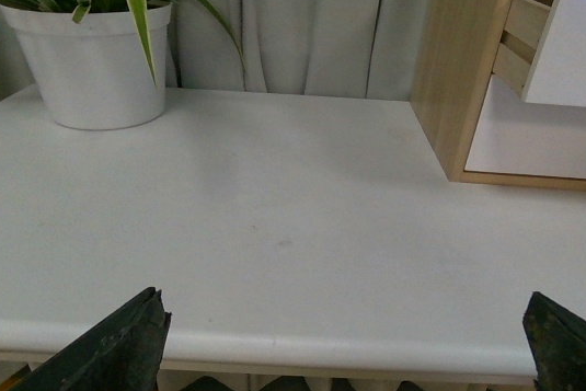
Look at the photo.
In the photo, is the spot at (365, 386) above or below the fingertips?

In the photo, the spot at (365, 386) is below the fingertips.

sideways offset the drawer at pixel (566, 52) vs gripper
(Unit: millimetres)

Approximately 179mm right.

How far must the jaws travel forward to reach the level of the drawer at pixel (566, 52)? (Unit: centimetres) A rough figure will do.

Roughly 25cm.

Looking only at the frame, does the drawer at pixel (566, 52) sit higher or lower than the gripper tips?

The drawer at pixel (566, 52) is higher in the frame.

